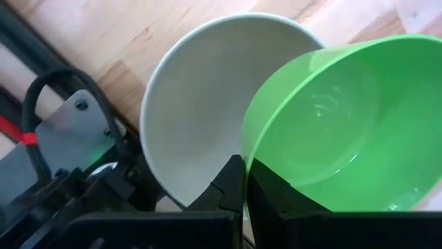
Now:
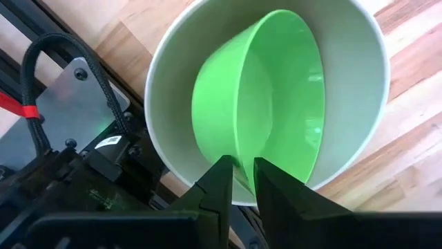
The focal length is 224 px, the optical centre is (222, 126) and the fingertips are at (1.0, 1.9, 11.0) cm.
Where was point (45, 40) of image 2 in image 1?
[52, 74]
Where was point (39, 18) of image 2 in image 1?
[46, 55]
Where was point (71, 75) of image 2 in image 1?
[72, 106]
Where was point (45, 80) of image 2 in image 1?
[42, 113]
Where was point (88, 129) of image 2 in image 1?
[81, 158]
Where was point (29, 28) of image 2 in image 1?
[35, 64]
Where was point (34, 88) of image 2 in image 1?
[35, 118]
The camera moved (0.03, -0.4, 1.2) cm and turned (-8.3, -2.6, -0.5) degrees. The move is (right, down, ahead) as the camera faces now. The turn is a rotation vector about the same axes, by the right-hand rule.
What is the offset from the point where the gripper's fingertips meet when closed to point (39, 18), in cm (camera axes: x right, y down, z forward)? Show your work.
In image 1: (46, 55)
Lens distortion: small
Without the rotation = (46, 55) rotated by (8.3, 2.6, 0.5) degrees = (53, 19)
Parallax in x = 53 − 39 = 14 px
Pixels from centre = 53 − 222 = -169 px
Depth = (focal length × move right − pixels from centre × move ahead) / parallax = (224 × 0.03 − (-169) × 1.2) / 14 = (6.72 − (-202.8)) / 14 = 209.52 / 14 = 15.0 cm
Right of the camera ≈ -12.5 cm
Down from the camera ≈ -7.3 cm
Offset = (right, down, depth) − fingertips = (-12.5, -7.3, 15.0) − (1.0, 1.9, 11.0) = (-13.5, -9.2, 4.0) cm
If I closed now, would that point be between the fingertips? no
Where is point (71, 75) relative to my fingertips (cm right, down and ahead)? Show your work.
In image 1: (72, 106)
Lens distortion: small
Without the rotation = (72, 106) rotated by (8.3, 2.6, 0.5) degrees = (83, 72)
Parallax in x = 83 − 71 = 12 px
Pixels from centre = 83 − 222 = -139 px
Depth = (focal length × move right − pixels from centre × move ahead) / parallax = (224 × 0.03 − (-139) × 1.2) / 12 = (6.72 − (-166.8)) / 12 = 173.52 / 12 = 14.5 cm
Right of the camera = (x − centre x) × depth / focal length = (71 − 222) × 14.5 / 224 = -9.8 cm
Down from the camera = (y − centre y) × depth / focal length = (75 − 126) × 14.5 / 224 = -3.3 cm
Offset = (right, down, depth) − fingertips = (-9.8, -3.3, 14.5) − (1.0, 1.9, 11.0) = (-10.8, -5.2, 3.5) cm
If I closed now, would that point be between the fingertips? no
